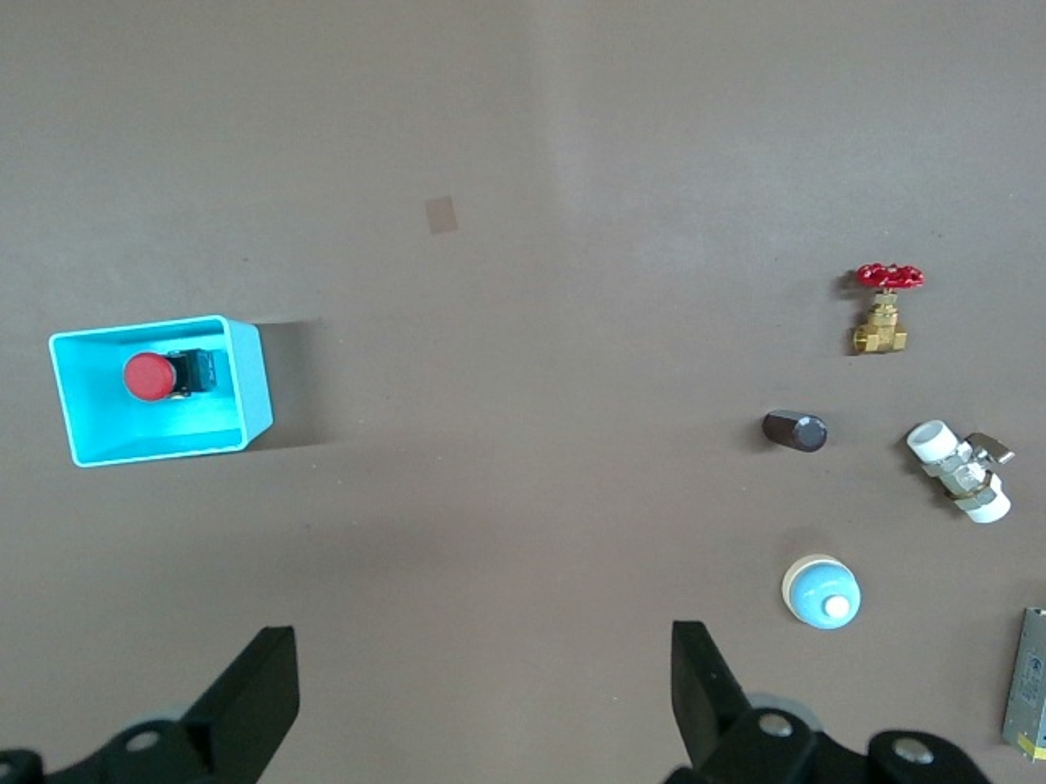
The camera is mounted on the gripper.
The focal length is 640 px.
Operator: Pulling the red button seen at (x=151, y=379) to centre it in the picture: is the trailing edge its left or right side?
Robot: left
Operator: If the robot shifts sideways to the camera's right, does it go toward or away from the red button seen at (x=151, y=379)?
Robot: away from
